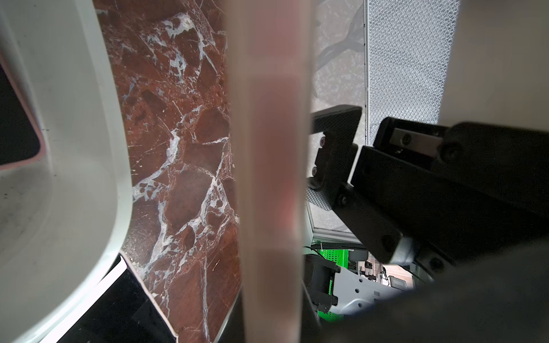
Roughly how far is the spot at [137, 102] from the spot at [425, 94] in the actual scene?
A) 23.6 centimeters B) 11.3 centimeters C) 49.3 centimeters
C
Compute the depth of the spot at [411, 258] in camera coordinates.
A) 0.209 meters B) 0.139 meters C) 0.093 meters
C
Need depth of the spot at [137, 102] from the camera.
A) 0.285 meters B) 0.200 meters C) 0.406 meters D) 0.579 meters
B
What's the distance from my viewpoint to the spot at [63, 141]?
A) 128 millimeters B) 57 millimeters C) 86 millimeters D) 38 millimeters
A
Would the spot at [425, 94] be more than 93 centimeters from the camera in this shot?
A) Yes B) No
B
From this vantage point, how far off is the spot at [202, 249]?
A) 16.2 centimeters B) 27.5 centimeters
B
